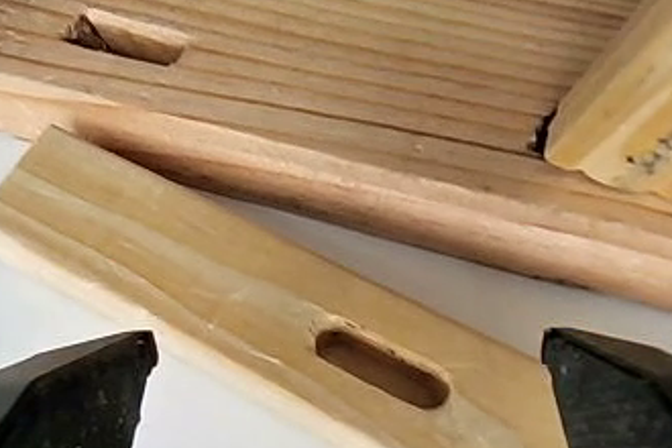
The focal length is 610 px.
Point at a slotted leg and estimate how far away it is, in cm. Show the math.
Pixel: (353, 371)
Endpoints: (283, 412), (360, 277)
Size in pixels = sqrt((360 - 283)^2 + (412 - 277)^2) = 155 px
Real size: about 3.6 cm
Depth = focal length * real size / size in pixels = 610 * 3.6 / 155 = 14.2 cm
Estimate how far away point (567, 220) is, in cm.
15.1
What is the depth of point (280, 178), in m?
0.169
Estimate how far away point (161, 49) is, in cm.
18.7
